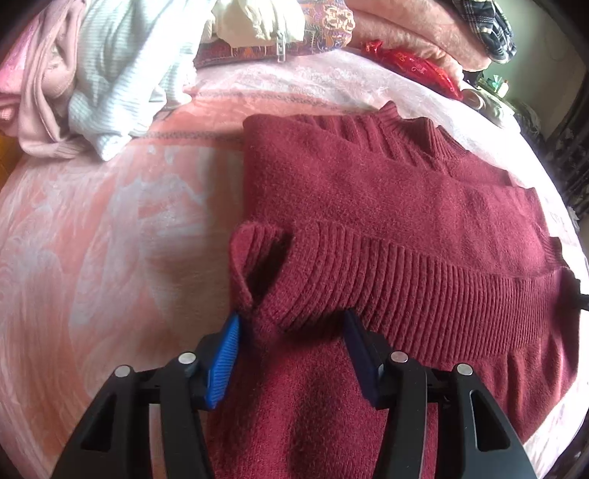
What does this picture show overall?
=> Black gripper fingers reach toward a folded dark red knit sweater on a pale pink and white surface, with other fabrics piled behind it.
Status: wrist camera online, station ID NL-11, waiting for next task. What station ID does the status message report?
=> Station NL-11
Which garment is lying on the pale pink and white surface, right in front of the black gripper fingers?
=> Sweater
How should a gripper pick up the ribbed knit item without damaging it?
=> Pinch a thick fold gently and lift slowly so the knit doesn't snag or stretch.
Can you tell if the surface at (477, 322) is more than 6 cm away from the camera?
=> Yep
